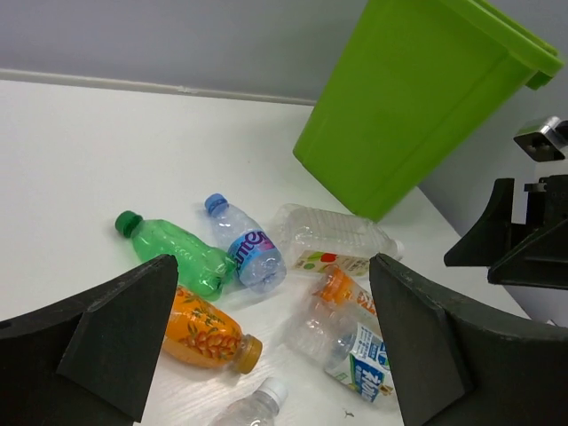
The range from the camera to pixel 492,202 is 0.39 meters.
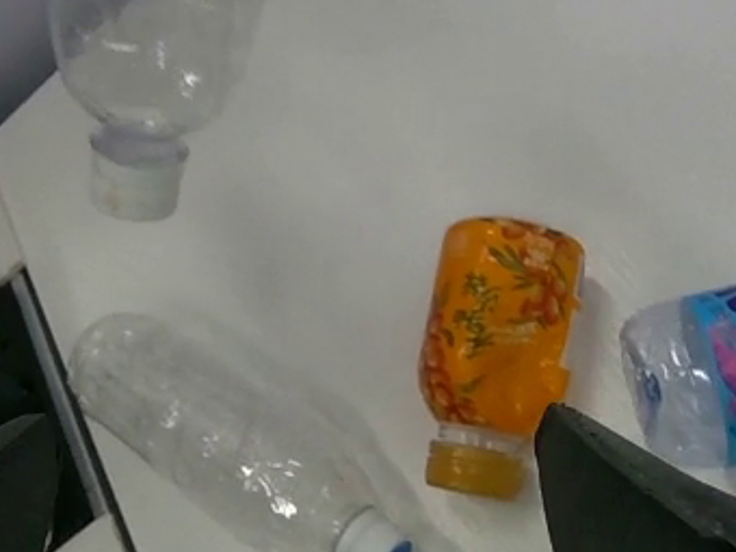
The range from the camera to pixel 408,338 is 0.43 meters.
